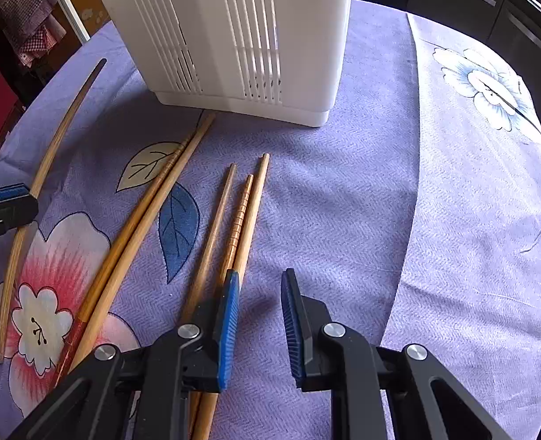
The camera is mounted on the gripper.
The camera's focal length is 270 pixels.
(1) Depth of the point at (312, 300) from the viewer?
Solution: ~9.9 cm
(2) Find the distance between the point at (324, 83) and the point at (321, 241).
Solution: ~8.5 cm
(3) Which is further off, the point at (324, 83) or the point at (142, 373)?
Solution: The point at (324, 83)
